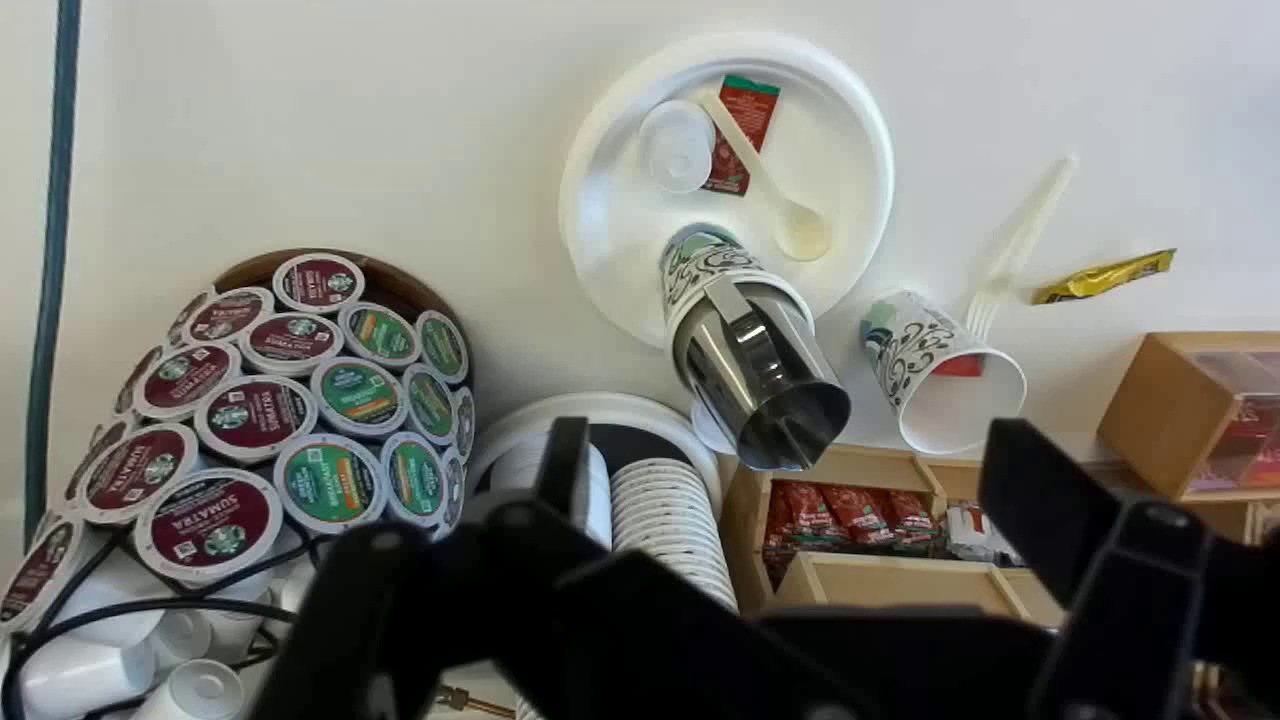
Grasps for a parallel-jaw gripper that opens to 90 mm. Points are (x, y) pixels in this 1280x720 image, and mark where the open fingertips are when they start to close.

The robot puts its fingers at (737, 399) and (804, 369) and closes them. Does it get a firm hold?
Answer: No

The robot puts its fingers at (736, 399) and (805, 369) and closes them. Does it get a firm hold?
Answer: No

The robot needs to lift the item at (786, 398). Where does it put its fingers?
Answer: [[695, 417], [848, 351]]

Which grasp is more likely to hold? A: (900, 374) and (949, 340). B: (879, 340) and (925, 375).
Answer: B

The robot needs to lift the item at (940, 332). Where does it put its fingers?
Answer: [[869, 392], [982, 320]]

